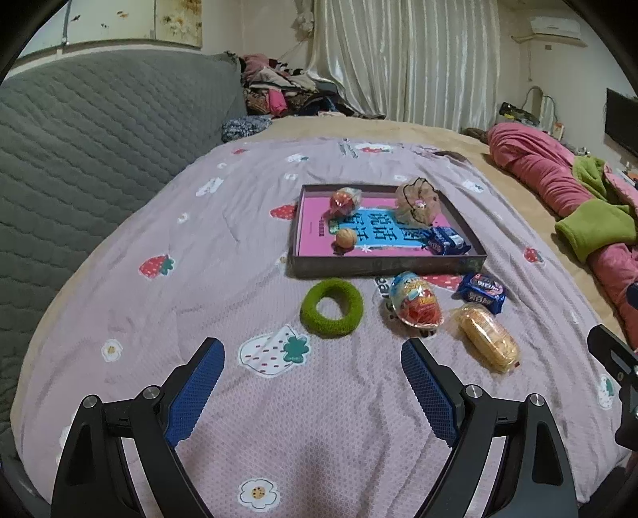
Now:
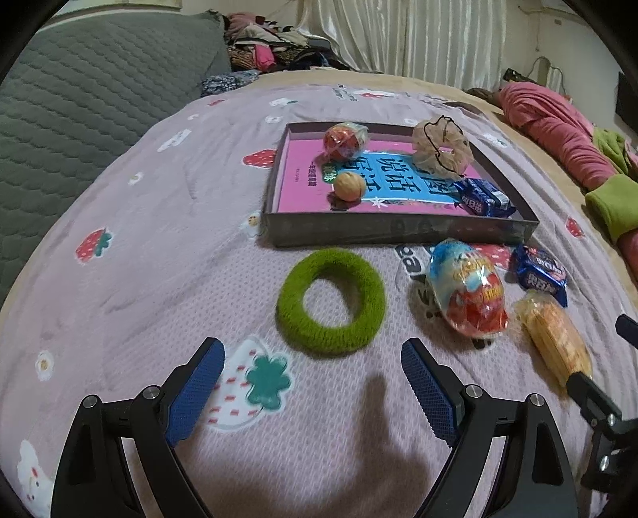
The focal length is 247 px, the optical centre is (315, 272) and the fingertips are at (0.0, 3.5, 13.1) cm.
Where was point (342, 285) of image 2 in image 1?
[339, 300]
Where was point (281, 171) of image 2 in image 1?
[299, 224]
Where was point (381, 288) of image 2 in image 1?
[361, 300]
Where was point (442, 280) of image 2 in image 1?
[396, 295]
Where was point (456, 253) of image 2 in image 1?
[405, 279]
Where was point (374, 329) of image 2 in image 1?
[356, 322]
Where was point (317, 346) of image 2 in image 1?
[324, 329]
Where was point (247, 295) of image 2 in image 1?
[282, 304]
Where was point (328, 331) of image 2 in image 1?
[330, 321]
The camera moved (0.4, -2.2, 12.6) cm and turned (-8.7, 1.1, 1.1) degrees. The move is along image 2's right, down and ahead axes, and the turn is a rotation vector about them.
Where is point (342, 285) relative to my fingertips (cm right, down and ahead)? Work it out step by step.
Same point in image 1: (339, 300)
Lens distortion: small
With the camera's turn undone = (339, 300) rotated by (8.7, -1.1, -1.1) degrees = (334, 262)
Parallax in y = 262 − 285 = -23 px
Pixels from centre = 262 − 272 = -10 px
Depth = (focal length × move down − pixels from centre × move ahead) / parallax = (247 × (-2.2) − (-10) × 12.6) / (-23) = (-543.4 − (-126)) / (-23) = -417.4 / (-23) = 18.1 cm
Right of the camera = (x − centre x) × depth / focal length = (342 − 315) × 18.1 / 247 = 2.0 cm
Down from the camera = (y − centre y) × depth / focal length = (285 − 272) × 18.1 / 247 = 1.0 cm
Offset = (right, down, depth) − fingertips = (2.0, 1.0, 18.1) − (0.0, 3.5, 13.1) = (2.0, -2.5, 5.0) cm
Between the fingers? no
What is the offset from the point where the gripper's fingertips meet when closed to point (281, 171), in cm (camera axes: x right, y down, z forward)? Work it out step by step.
Same point in image 1: (299, 224)
Lens distortion: too large to triangulate
Estimated depth ≈ 27.2 cm
Right of the camera ≈ -4.0 cm
Down from the camera ≈ -12.0 cm
Offset = (right, down, depth) − fingertips = (-4.0, -12.0, 27.2) − (0.0, 3.5, 13.1) = (-4.0, -15.5, 14.1) cm
Between the fingers? no
